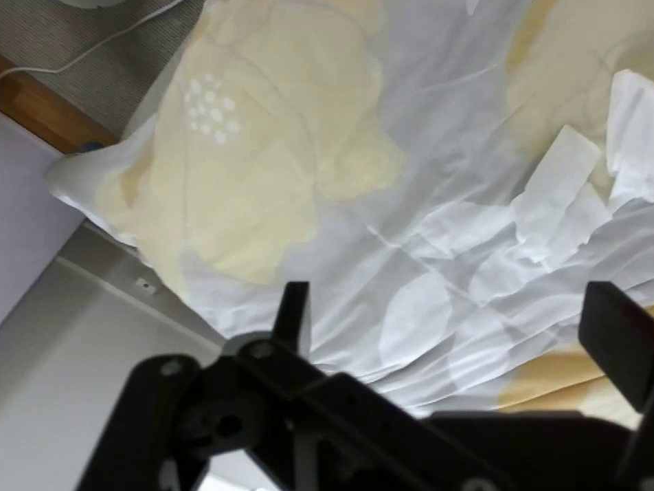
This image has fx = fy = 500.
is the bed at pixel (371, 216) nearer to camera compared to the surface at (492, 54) No.
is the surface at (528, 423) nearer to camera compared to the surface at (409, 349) Yes.
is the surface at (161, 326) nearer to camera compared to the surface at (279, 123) No.
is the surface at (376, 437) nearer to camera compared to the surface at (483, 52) Yes.
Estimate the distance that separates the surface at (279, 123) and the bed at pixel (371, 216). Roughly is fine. 16 cm.
